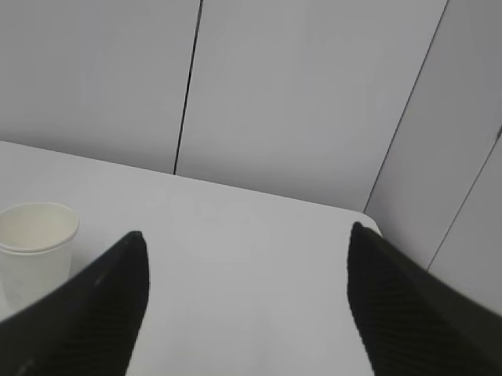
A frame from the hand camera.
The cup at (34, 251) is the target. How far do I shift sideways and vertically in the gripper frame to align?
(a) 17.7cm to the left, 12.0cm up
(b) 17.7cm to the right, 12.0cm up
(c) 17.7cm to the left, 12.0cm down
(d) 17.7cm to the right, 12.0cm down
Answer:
(c) 17.7cm to the left, 12.0cm down
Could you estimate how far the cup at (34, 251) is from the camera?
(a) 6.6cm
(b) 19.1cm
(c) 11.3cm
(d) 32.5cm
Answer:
(d) 32.5cm
